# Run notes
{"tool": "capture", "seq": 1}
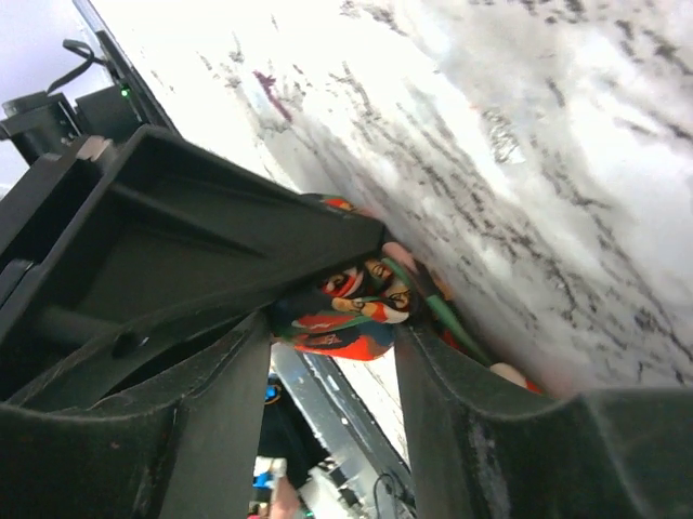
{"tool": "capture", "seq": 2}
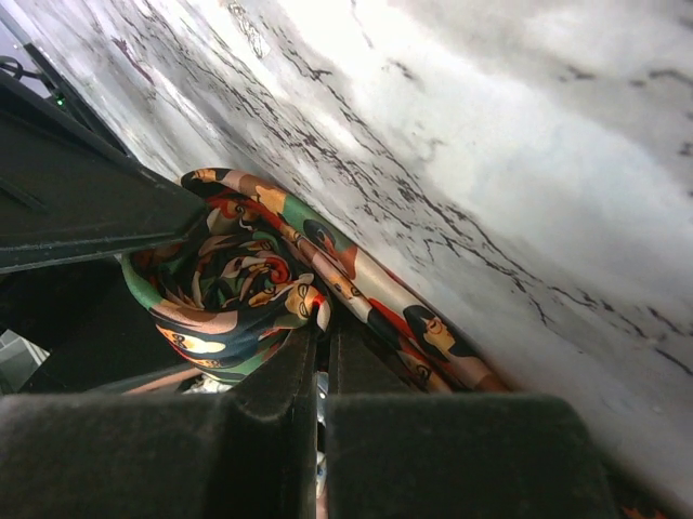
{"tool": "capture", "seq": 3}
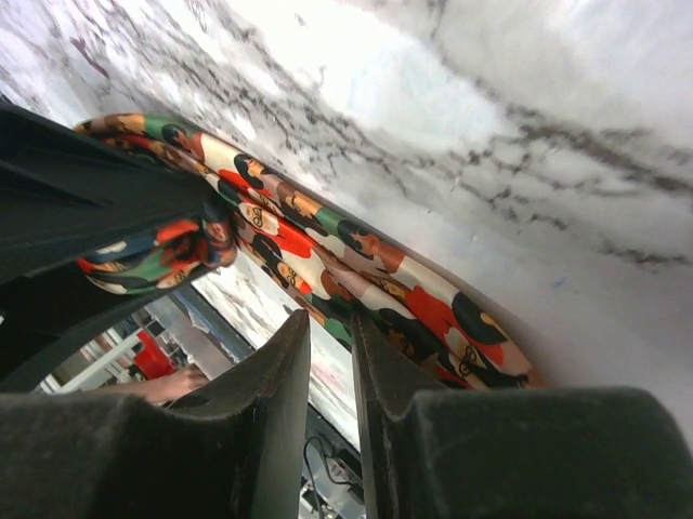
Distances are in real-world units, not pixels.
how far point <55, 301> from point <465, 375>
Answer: 16.2 centimetres
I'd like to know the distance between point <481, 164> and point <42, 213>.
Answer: 14.3 centimetres
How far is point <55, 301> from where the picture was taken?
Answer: 17.2 centimetres
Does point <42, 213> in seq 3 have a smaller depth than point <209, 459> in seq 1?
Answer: Nope
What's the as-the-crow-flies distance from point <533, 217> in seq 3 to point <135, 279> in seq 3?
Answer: 15.5 centimetres
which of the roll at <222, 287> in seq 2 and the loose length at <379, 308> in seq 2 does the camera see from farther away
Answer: The roll
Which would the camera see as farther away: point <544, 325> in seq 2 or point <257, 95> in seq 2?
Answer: Point <257, 95> in seq 2
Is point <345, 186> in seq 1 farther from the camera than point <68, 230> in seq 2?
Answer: Yep
